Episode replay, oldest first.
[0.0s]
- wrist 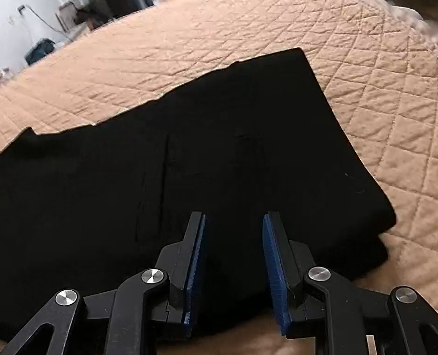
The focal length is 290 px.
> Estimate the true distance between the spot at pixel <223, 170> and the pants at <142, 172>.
approximately 5.5 cm
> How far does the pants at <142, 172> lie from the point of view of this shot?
approximately 17.8 cm
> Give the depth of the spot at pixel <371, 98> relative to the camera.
approximately 18.5 cm
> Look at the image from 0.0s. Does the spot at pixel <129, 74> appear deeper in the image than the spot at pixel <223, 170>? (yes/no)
yes
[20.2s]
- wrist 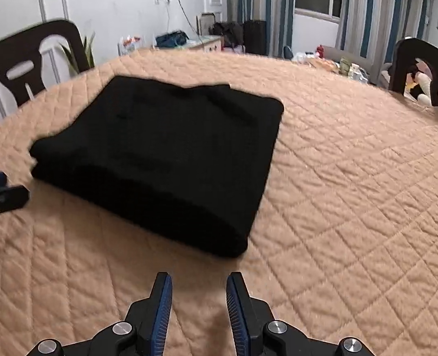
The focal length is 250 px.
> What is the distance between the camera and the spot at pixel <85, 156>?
approximately 17.3 cm
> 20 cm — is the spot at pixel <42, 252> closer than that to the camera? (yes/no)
yes
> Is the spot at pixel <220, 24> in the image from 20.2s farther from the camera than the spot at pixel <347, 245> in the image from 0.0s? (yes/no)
yes
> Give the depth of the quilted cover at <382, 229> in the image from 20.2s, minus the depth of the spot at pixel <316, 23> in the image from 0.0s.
-12.5 cm
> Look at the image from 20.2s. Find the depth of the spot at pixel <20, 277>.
approximately 12.1 cm
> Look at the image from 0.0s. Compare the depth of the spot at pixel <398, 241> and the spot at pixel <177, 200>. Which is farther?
the spot at pixel <177, 200>
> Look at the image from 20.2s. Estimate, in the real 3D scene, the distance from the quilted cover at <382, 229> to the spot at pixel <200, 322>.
approximately 15.1 cm
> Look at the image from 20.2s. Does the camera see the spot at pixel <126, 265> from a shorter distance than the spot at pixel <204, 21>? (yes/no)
yes
